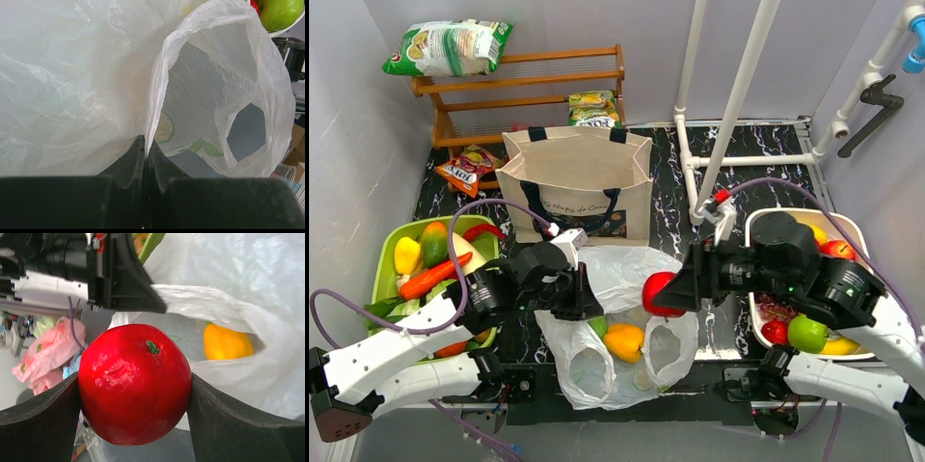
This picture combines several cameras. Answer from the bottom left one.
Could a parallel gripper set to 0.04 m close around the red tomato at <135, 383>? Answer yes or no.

No.

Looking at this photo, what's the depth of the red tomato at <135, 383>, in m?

That's 0.107 m.

